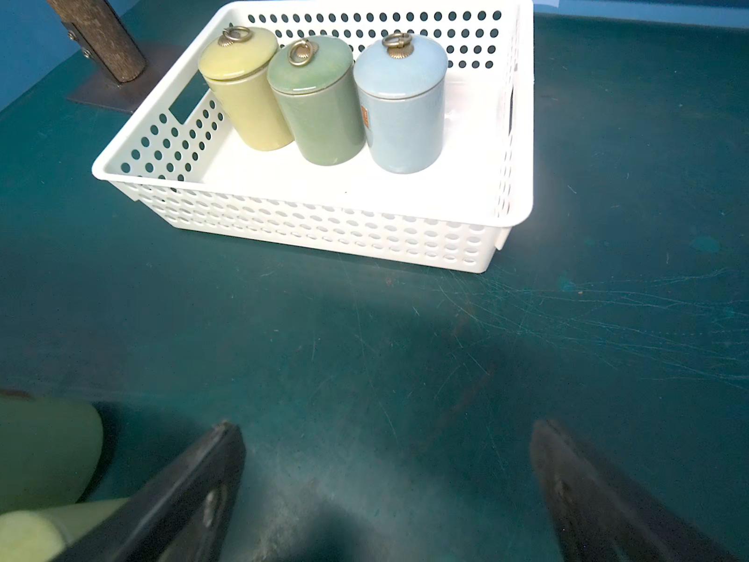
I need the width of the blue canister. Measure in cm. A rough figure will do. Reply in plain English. Best guess: 8 cm.
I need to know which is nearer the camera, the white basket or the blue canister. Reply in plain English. Should be the white basket.
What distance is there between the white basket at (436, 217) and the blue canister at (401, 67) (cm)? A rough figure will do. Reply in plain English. Around 13 cm, point to point.
